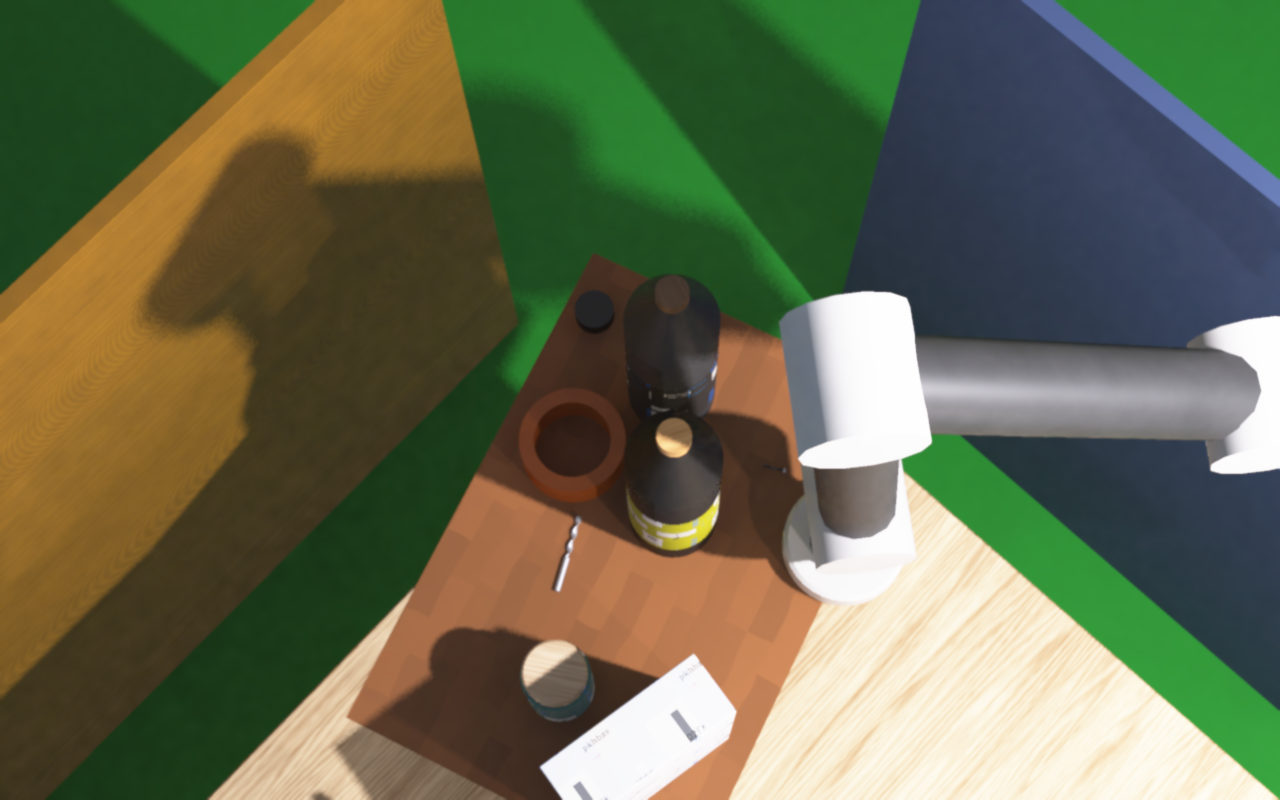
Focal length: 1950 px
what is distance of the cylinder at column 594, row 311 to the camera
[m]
1.98 metres.

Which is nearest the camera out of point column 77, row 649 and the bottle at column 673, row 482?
The bottle at column 673, row 482.

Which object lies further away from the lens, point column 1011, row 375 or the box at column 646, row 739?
The box at column 646, row 739.

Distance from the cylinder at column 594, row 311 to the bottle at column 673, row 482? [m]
0.34 metres.

